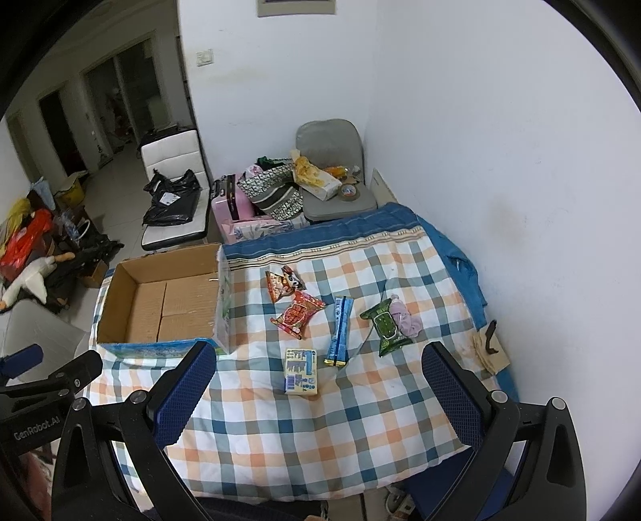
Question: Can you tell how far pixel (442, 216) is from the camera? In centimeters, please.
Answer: 75.3 cm

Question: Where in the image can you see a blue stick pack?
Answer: (341, 331)

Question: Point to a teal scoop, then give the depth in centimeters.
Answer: not found

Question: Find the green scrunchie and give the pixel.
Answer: no green scrunchie in view

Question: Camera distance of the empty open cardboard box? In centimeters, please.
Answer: 57.2 cm

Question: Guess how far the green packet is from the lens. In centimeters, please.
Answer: 52.2 cm

